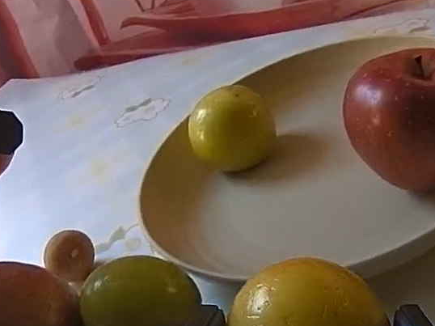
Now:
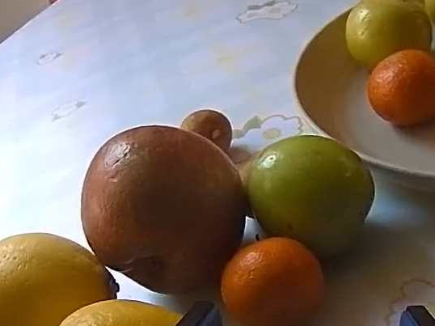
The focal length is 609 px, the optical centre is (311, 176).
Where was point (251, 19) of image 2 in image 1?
[127, 121]
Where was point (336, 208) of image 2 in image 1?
[159, 325]
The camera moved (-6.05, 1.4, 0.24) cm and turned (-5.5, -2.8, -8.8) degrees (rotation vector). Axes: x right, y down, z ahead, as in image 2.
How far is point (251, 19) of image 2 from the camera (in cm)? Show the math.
Match in image 1: (127, 121)
Lens distortion: too large to triangulate
Depth ~ 43.8 cm
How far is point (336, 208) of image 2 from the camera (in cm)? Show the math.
Match in image 1: (159, 325)
Lens distortion: too large to triangulate
Depth ~ 21.8 cm
